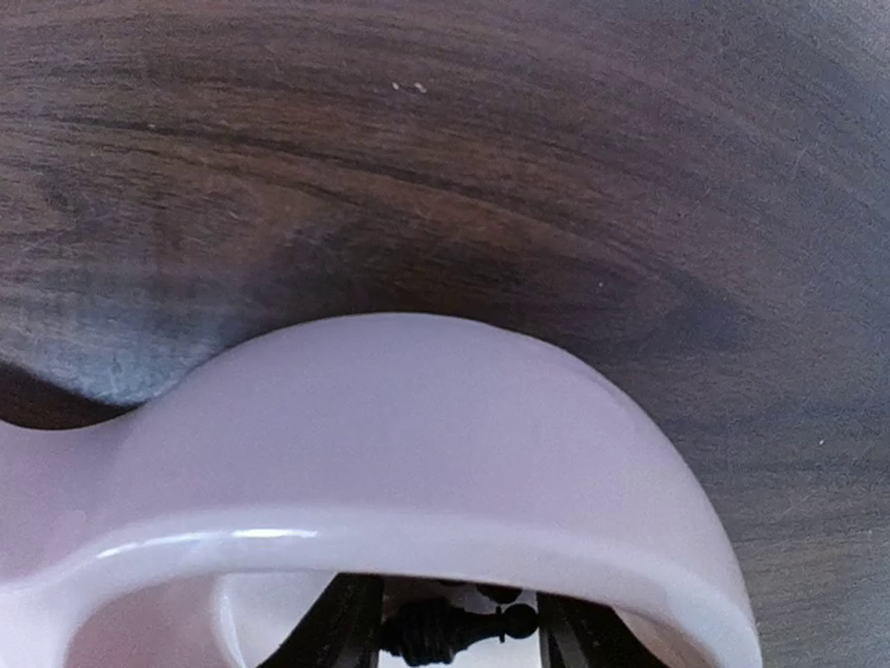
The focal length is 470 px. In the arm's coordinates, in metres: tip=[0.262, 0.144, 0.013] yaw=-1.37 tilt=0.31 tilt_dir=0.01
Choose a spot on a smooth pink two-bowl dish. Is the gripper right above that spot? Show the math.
Smooth pink two-bowl dish: pixel (424, 446)
Spot straight below the gripper: (459, 581)
Offset right in the picture: about -0.005 m
Offset up in the picture: about 0.046 m
Picture right, in the arm's axes = (cos(yaw), sin(yaw)) = (cos(-1.37), sin(-1.37)) = (0.199, -0.980)
Picture up, in the arm's axes = (-sin(yaw), cos(yaw)) = (0.980, 0.199)
Move = offset right * picture right + offset up * picture up = -0.005 * (0.199, -0.980) + 0.046 * (0.980, 0.199) = (0.044, 0.014) m
Target = tip + move = (0.262, 0.144) + (0.044, 0.014) = (0.306, 0.158) m
Length of the move = sqrt(0.044^2 + 0.014^2) = 0.046 m
Lined up (within 0.02 m)? 0.046 >= 0.02, so no
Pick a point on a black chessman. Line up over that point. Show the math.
Black chessman: pixel (427, 632)
Spot straight below the gripper: (459, 581)
Offset right in the picture: about -0.007 m
Offset up in the picture: about -0.010 m
Picture right, in the arm's axes = (cos(yaw), sin(yaw)) = (cos(-1.37), sin(-1.37)) = (0.199, -0.980)
Picture up, in the arm's axes = (-sin(yaw), cos(yaw)) = (0.980, 0.199)
Move = offset right * picture right + offset up * picture up = -0.007 * (0.199, -0.980) + (-0.010) * (0.980, 0.199) = (-0.011, 0.005) m
Target = tip + move = (0.262, 0.144) + (-0.011, 0.005) = (0.251, 0.149) m
Length of the move = sqrt((-0.011)^2 + 0.005^2) = 0.012 m
Lined up before the move (within 0.02 m)? 0.012 < 0.02, so yes
